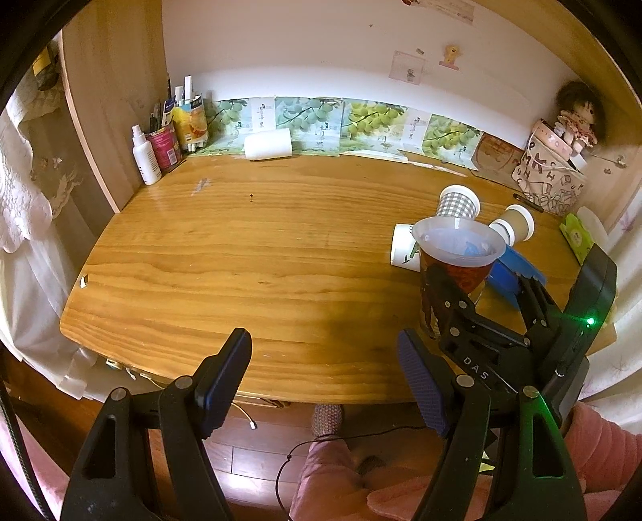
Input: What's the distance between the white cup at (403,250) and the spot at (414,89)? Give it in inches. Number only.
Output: 16.6
